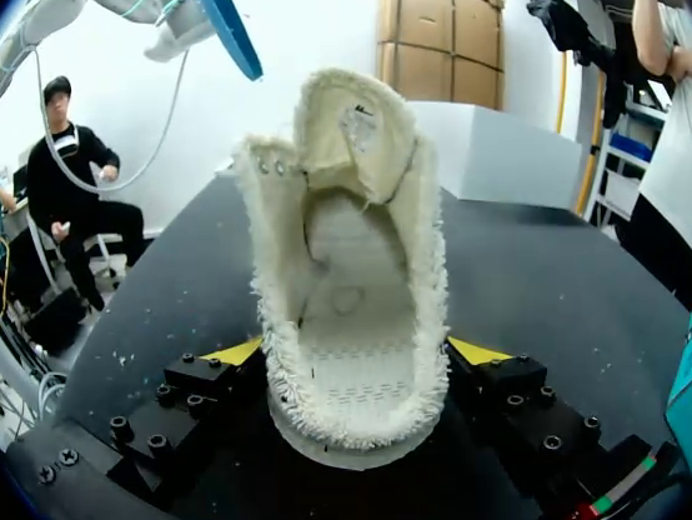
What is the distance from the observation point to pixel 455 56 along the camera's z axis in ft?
3.521

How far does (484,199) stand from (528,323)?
0.884 feet

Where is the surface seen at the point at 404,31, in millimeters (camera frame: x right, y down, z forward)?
(298, -1215, 993)

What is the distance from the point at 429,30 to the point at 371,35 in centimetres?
32.8

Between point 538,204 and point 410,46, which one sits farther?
point 410,46

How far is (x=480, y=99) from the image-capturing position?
1.212 m

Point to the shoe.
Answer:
[351, 241]

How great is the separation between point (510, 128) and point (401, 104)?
1.025 feet

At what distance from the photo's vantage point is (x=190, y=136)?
1.264 meters

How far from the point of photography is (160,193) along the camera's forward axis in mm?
1409

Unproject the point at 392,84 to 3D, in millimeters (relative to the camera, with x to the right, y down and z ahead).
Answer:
(240, -924, 1155)

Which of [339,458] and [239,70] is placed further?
[239,70]

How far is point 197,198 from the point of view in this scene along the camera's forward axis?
330 mm

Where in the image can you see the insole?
(222, 10)

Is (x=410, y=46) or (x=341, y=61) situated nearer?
(x=410, y=46)

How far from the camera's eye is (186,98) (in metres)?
1.128

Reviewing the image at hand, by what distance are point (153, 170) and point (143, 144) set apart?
7.84 inches

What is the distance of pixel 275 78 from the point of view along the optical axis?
3.823 feet

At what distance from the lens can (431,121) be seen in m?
0.409

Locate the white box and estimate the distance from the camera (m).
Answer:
(507, 146), 0.315 m

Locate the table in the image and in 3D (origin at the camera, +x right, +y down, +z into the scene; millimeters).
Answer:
[557,284], at (194, 25, 185)
